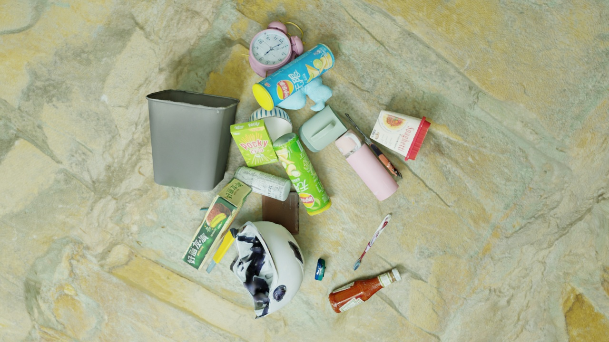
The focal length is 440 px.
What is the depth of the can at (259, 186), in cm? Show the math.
Opposite edges: (234, 174), (289, 191)
Actual size parallel to the image plane ≈ 15.3 cm
Size in pixels = √((289 − 234)² + (191 − 174)²) = 58 px
Depth = focal length × actual size / size in pixels = 440 × 15.3 / 58 = 116.1 cm
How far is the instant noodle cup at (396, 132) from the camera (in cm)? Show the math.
Opposite edges: (376, 121), (422, 142)
Actual size parallel to the image plane ≈ 12.8 cm
Size in pixels = √((422 − 376)² + (142 − 121)²) = 51 px
Depth = focal length × actual size / size in pixels = 440 × 12.8 / 51 = 110.4 cm
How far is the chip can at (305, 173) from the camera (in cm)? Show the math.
Opposite edges: (282, 135), (321, 212)
Actual size parallel to the image plane ≈ 22.3 cm
Size in pixels = √((321 − 282)² + (212 − 135)²) = 86 px
Depth = focal length × actual size / size in pixels = 440 × 22.3 / 86 = 114.1 cm
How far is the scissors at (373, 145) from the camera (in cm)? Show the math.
Opposite edges: (344, 113), (401, 178)
Actual size parallel to the image plane ≈ 21.9 cm
Size in pixels = √((401 − 344)² + (178 − 113)²) = 86 px
Depth = focal length × actual size / size in pixels = 440 × 21.9 / 86 = 112.0 cm
